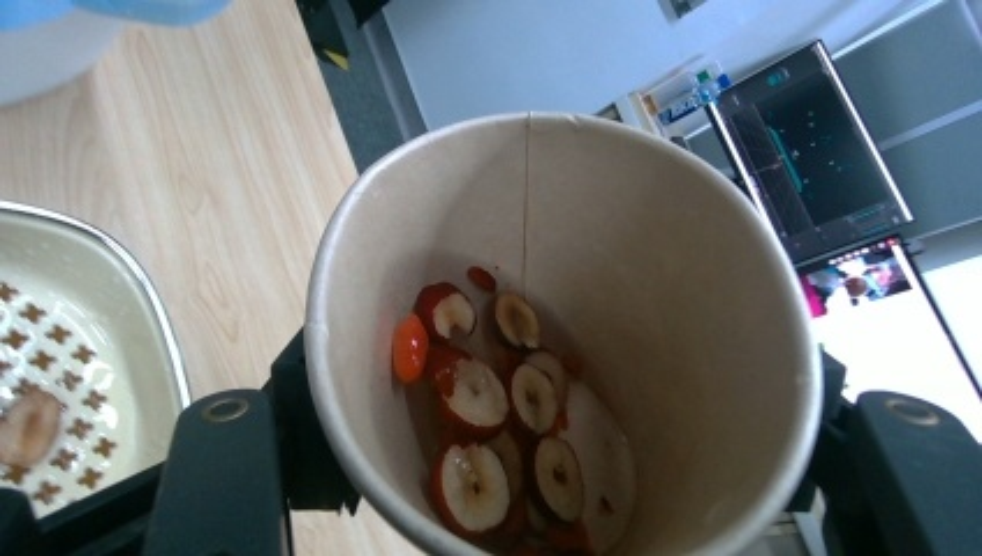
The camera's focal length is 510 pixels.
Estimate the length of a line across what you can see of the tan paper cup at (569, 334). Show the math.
Physical span ≈ 7.2 cm
Opposite edges: (306, 334), (809, 334)
Span in the image = 809 − 306 = 503 px
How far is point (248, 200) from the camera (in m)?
0.408
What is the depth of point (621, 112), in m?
1.388
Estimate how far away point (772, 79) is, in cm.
157.6
